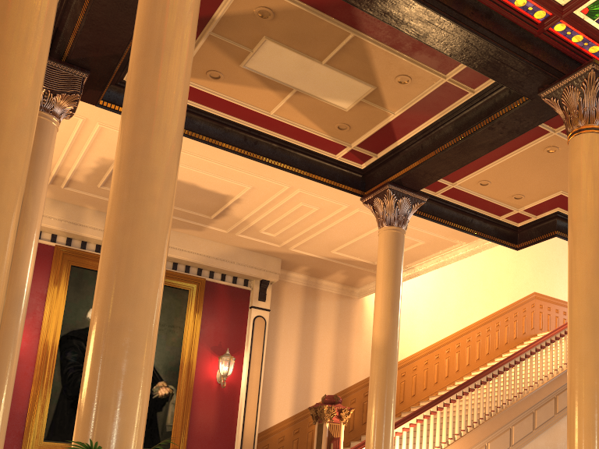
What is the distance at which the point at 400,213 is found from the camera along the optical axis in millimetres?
9006

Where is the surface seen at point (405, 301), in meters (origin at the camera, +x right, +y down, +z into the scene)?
(2.39, 1.70, 15.23)

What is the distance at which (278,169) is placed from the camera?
9874 mm

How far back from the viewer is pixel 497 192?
377 inches

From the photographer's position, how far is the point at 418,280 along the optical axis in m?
15.6

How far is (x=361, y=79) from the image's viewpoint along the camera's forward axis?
753 cm

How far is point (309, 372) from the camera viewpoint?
1353 cm

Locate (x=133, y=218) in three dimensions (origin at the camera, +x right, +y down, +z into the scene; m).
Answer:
(-0.89, -0.02, 3.92)

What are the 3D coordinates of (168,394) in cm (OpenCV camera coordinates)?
(-225, 294, 1182)

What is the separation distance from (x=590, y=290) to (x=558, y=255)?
13361 millimetres

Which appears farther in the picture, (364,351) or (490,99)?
(364,351)

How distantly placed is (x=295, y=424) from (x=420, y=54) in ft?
27.1

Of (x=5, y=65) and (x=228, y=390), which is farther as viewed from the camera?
(x=228, y=390)

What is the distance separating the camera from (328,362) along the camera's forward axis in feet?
45.3

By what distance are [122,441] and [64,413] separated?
8217 mm

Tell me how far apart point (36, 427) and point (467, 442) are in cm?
673

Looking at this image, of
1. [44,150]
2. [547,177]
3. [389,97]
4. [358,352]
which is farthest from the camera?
[358,352]

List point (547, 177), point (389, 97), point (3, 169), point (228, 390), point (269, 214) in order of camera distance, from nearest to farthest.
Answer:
point (3, 169) → point (389, 97) → point (547, 177) → point (269, 214) → point (228, 390)

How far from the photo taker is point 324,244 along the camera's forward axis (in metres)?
12.4

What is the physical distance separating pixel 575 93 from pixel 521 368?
6138 mm

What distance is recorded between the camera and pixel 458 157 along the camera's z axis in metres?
8.17

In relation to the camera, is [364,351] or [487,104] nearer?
[487,104]

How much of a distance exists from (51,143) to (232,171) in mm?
3197
